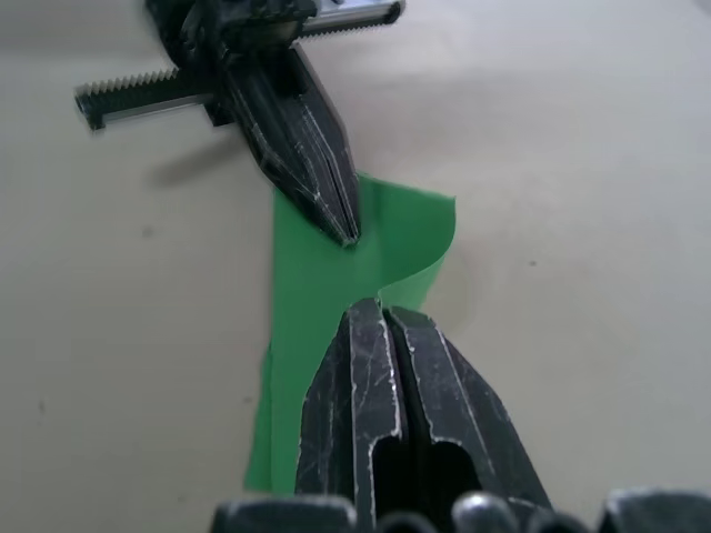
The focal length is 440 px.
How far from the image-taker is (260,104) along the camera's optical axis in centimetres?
14.4

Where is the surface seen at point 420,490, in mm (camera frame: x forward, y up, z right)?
(60, -32, 9)

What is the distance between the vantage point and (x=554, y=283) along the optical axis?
0.500ft

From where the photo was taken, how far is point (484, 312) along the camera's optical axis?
0.482ft

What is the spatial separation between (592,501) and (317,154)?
5.09 inches

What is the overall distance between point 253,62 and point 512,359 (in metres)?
0.13

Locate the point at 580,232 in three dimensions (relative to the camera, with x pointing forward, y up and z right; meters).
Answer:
(0.165, 0.011, 0.085)

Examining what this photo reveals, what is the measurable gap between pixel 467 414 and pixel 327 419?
0.02m

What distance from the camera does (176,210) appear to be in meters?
0.17

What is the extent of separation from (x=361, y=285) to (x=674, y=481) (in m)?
0.10

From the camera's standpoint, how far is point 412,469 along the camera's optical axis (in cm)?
6.0

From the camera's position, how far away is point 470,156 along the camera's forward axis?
0.615 feet

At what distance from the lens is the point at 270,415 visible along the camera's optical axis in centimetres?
12.8

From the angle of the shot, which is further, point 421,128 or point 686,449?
point 421,128

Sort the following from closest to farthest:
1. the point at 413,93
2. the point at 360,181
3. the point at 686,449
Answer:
the point at 686,449, the point at 360,181, the point at 413,93

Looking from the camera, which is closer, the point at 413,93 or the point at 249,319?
the point at 249,319

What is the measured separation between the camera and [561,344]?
14.0 cm

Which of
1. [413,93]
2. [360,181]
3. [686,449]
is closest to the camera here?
[686,449]

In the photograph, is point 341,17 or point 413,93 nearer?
point 341,17

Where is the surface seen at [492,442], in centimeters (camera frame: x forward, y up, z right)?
(6.0, -2.5, 1.9)

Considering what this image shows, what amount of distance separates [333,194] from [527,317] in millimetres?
76

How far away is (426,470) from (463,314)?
91mm

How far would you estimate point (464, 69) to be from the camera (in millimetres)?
222
